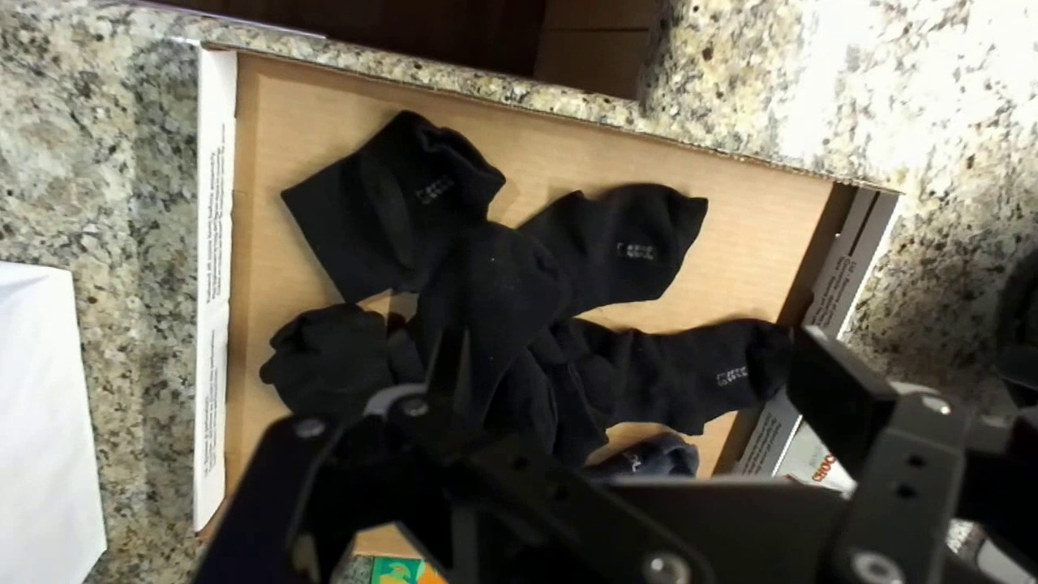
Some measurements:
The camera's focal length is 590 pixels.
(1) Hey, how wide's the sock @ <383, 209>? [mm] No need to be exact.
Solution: Approximately 82 mm
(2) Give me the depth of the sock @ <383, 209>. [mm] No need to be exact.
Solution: Approximately 360 mm
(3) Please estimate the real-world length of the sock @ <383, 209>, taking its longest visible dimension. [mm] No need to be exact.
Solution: Approximately 119 mm
